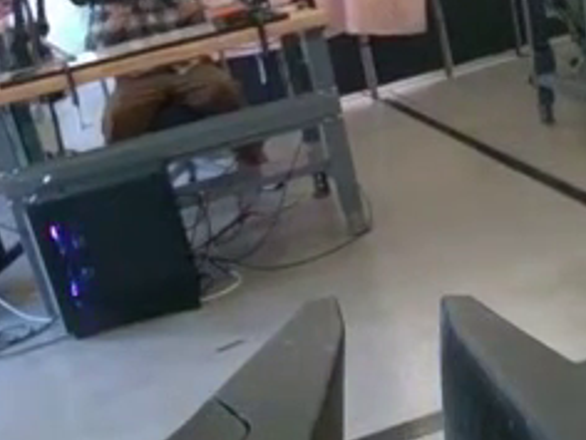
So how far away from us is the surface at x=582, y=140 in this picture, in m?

3.55 m.

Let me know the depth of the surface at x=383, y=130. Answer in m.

4.52 m.

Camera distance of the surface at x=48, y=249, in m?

2.76 m.

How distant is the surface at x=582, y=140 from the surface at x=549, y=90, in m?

0.63 m.

